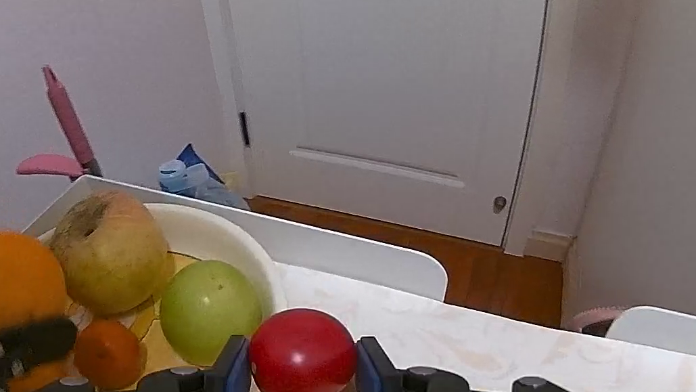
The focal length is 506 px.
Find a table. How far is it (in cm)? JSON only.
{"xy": [597, 362], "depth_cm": 25.2}
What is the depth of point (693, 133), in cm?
50.3
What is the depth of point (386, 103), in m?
1.21
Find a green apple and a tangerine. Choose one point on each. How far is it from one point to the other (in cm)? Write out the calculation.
Green apple: at (212, 310), depth ≈ 24.7 cm
Tangerine: at (108, 355), depth ≈ 24.7 cm
Difference across the image ≈ 6.2 cm
Depth difference = 24.7 - 24.7 = 0.0 cm
Distance = sqrt(difference across the image^2 + depth difference^2) = sqrt(6.2^2 + 0.0^2) = 6.2 cm
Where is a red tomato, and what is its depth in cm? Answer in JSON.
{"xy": [303, 366], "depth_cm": 12.8}
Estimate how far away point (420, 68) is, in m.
1.11
